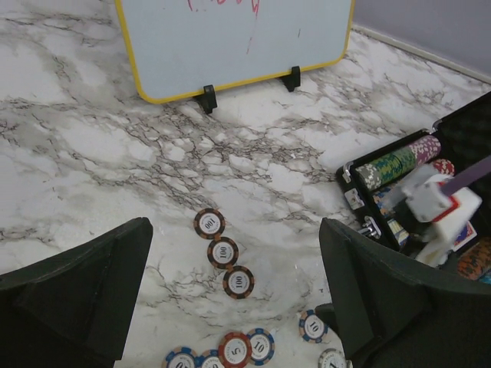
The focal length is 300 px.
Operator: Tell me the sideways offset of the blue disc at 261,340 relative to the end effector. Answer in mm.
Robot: 23 right
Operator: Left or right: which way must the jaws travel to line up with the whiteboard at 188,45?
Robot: left
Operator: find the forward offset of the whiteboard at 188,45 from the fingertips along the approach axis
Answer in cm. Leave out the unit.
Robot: 29.0
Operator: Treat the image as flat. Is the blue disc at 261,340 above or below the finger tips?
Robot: below
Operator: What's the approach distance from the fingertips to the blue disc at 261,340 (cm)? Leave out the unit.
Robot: 0.8
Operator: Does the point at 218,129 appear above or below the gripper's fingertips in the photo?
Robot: above
